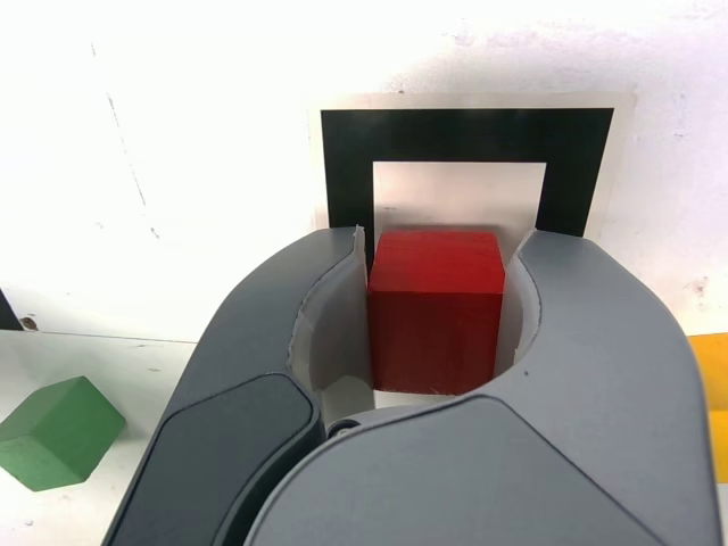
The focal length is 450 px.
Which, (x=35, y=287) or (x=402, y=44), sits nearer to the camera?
(x=402, y=44)

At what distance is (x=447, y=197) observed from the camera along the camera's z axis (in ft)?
0.548

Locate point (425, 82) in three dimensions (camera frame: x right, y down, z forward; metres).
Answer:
(0.022, -0.064, 0.147)

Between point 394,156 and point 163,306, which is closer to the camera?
point 394,156

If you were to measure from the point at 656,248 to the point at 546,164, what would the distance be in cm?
5.6

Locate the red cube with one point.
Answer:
[435,309]

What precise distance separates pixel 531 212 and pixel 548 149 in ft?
0.078

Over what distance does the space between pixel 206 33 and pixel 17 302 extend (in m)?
0.172

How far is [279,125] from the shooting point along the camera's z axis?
16.1cm

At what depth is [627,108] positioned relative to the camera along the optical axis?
144mm

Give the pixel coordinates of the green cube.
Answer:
(59, 432)

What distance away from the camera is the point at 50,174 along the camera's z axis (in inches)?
7.18

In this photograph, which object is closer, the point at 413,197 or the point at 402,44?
the point at 402,44

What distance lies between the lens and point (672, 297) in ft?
0.579

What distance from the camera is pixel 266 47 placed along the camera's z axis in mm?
147

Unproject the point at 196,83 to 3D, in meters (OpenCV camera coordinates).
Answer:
(-0.058, -0.067, 0.156)

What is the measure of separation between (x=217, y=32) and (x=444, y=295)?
0.375 ft

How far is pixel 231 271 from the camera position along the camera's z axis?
19.7 centimetres

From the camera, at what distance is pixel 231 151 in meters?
0.168
